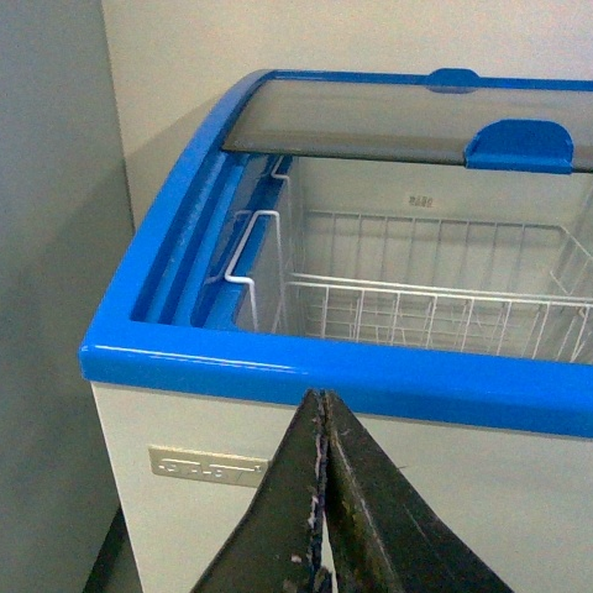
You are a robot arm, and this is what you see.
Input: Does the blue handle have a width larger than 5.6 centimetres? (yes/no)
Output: no
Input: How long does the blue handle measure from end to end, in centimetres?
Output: 7.6
